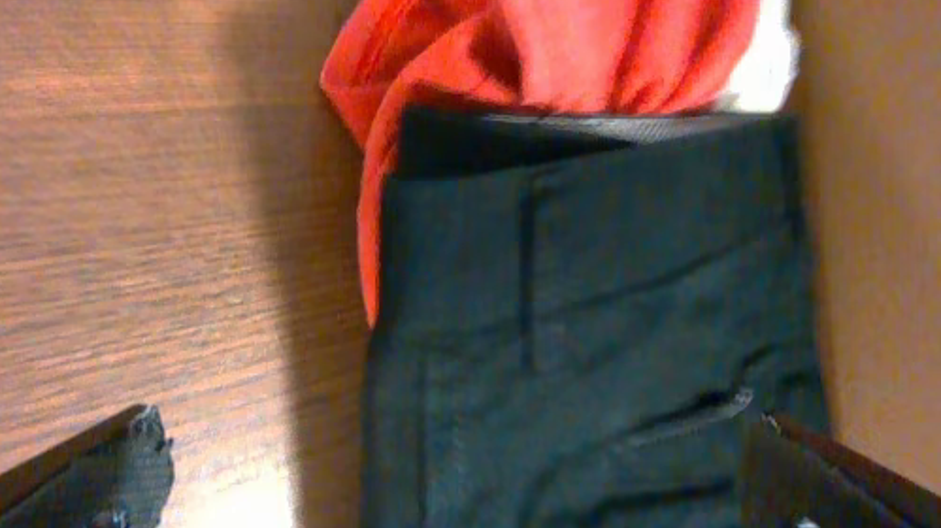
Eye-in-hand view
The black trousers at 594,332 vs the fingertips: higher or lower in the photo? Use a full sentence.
In the photo, the black trousers at 594,332 appears higher than the fingertips.
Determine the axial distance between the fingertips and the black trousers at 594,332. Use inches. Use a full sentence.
The approach-axis offset between the TCP and the black trousers at 594,332 is 3.7 inches.
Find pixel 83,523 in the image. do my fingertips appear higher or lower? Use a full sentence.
The fingertips are higher in the image.
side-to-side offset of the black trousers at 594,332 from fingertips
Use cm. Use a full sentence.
To line the gripper up with the black trousers at 594,332, it needs to move 4.5 centimeters to the right.
